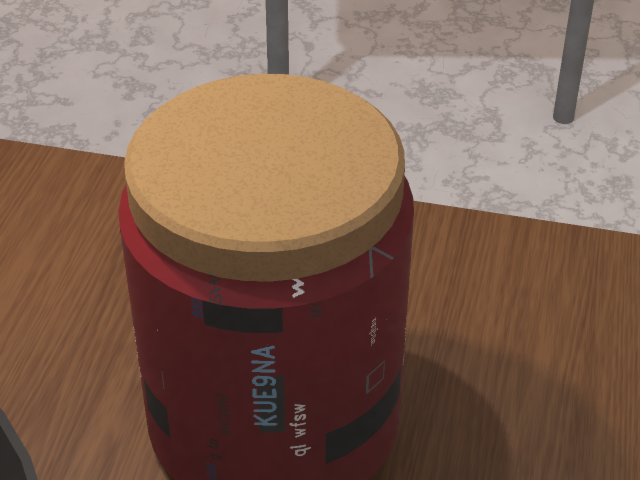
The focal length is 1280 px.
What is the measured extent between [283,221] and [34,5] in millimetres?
1653

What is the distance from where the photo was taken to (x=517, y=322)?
0.490m

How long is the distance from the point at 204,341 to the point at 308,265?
0.135ft

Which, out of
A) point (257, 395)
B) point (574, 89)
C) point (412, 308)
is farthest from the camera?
point (574, 89)

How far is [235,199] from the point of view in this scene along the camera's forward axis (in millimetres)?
355

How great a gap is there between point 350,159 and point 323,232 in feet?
0.105

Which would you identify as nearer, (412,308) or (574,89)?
(412,308)

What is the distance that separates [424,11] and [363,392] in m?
1.563

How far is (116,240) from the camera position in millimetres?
523

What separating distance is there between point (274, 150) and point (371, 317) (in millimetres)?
56

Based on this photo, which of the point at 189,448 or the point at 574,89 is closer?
the point at 189,448

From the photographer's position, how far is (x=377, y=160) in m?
0.368

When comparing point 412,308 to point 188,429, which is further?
point 412,308

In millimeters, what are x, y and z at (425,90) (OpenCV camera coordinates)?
(145, -205, 1754)

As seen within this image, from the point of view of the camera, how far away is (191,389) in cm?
38.4

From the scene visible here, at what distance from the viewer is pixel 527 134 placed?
1.683m

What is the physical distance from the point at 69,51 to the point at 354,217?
1.539 metres

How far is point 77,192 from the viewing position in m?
0.545

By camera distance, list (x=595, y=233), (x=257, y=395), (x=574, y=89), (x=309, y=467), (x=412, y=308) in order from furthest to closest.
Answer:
(x=574, y=89), (x=595, y=233), (x=412, y=308), (x=309, y=467), (x=257, y=395)

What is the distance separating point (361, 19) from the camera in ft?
6.182

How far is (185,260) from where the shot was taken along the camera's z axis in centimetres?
35.2

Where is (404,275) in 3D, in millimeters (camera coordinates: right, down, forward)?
(25, 11, 383)

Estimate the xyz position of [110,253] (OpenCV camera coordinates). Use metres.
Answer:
(-0.085, 0.005, 0.517)
